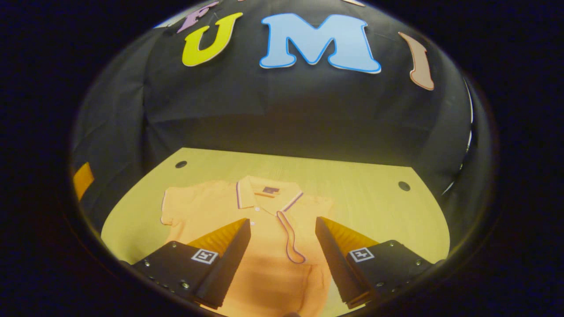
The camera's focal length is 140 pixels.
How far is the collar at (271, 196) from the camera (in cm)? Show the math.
Real size ~ 15.3 cm
Edges: (235, 191), (296, 200)
Apparent size = sqrt((296 - 235)**2 + (200 - 191)**2) = 62 px
Depth = focal length * real size / apparent size = 140 * 15.3 / 62 = 34.5 cm
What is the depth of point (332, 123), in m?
0.40
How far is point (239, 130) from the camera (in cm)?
47.4
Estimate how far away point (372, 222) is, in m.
0.25
